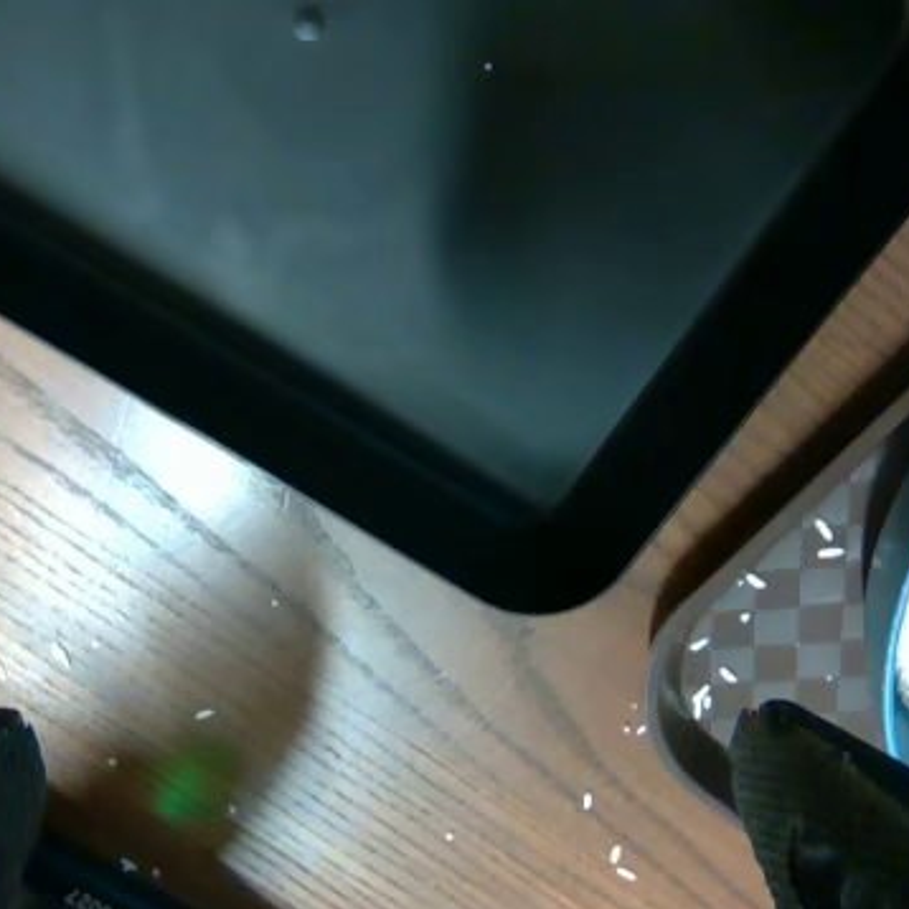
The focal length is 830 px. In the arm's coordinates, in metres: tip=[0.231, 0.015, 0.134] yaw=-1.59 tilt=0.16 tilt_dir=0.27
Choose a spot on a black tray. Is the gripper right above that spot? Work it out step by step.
Black tray: pixel (455, 239)
Going straight down, the gripper lands at: (400, 429)
Offset right in the picture ~ 0.013 m
Offset up in the picture ~ 0.051 m
Picture right, in the arm's axes = (cos(yaw), sin(yaw)) = (cos(-1.59), sin(-1.59)) = (-0.019, -1.000)
Picture up, in the arm's axes = (-sin(yaw), cos(yaw)) = (1.000, -0.019)
Move = offset right * picture right + offset up * picture up = 0.013 * (-0.019, -1.000) + 0.051 * (1.000, -0.019) = (0.051, -0.014) m
Target = tip + move = (0.231, 0.015) + (0.051, -0.014) = (0.282, 0.001) m
Length of the move = sqrt(0.051**2 + (-0.014)**2) = 0.053 m
Lined up (within 0.02 m)? 0.053 >= 0.02, so no
